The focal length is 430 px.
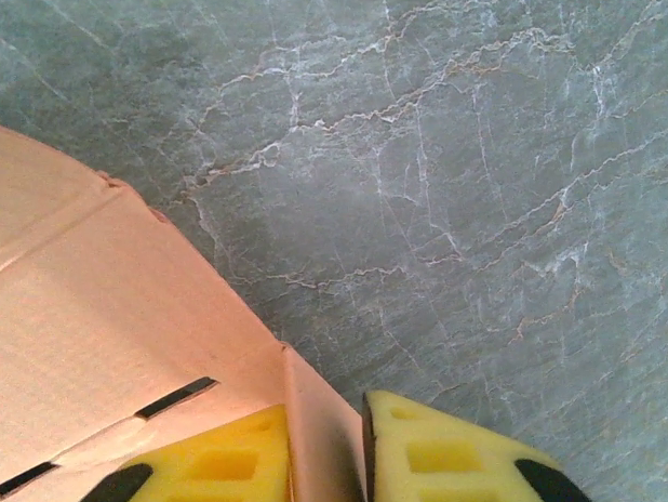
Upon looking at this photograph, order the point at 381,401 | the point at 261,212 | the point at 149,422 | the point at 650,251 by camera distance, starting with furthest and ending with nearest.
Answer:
the point at 650,251, the point at 261,212, the point at 149,422, the point at 381,401

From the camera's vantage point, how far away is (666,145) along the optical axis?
0.601 ft

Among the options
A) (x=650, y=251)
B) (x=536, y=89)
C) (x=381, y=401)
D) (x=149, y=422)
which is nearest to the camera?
(x=381, y=401)

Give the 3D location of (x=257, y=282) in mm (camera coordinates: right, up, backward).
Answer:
(-23, -10, -128)

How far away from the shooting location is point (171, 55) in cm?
9.9

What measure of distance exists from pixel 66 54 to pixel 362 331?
0.380ft

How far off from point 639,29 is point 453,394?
0.511 ft

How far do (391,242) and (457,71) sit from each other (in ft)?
0.186

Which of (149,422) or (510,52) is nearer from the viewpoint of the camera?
(149,422)

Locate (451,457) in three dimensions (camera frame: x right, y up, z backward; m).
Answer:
(0.018, -0.032, -0.065)

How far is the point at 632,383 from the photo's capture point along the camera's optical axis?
245 mm

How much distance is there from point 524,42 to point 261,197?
98 millimetres

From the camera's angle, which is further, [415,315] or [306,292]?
[415,315]

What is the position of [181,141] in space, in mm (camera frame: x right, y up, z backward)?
(-39, 28, -106)

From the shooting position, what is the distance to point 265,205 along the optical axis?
0.397 ft

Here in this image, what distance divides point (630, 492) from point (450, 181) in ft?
0.986

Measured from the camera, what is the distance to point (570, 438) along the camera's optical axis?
23.9 cm

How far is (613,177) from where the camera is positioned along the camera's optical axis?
17.7cm

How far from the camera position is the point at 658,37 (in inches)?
6.28

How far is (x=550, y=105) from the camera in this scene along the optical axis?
0.493 feet

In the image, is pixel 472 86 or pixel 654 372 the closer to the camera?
pixel 472 86

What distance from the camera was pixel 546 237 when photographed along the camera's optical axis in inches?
6.80

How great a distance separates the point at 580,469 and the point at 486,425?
0.106 metres
